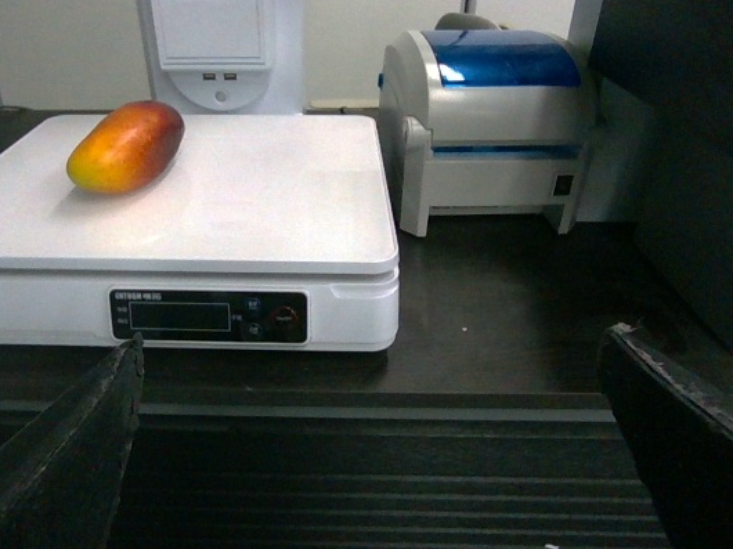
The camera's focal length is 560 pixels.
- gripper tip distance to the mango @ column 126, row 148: 36 centimetres
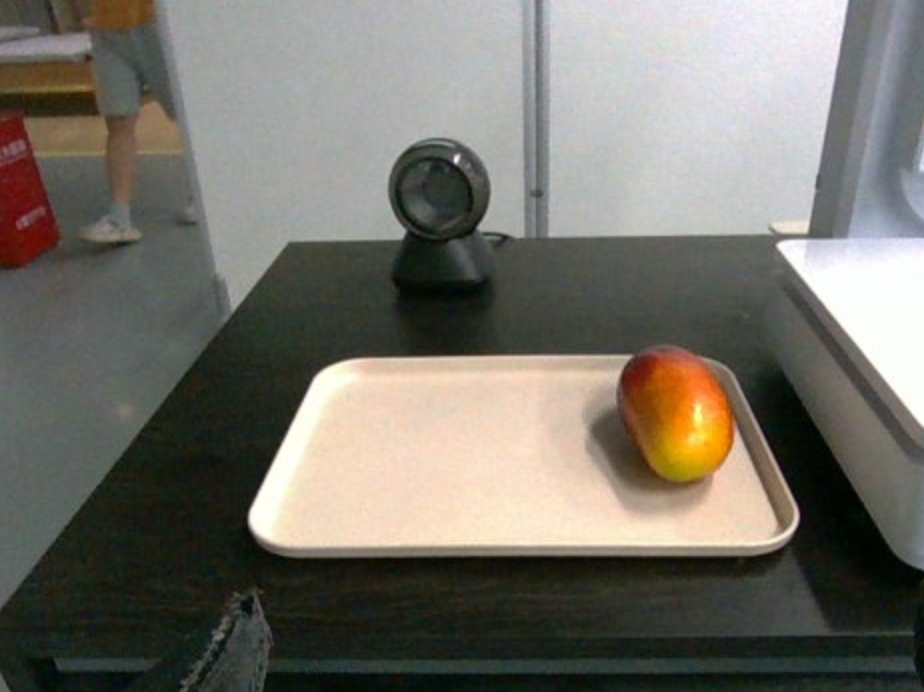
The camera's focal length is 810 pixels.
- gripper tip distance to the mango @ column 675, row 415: 37 centimetres
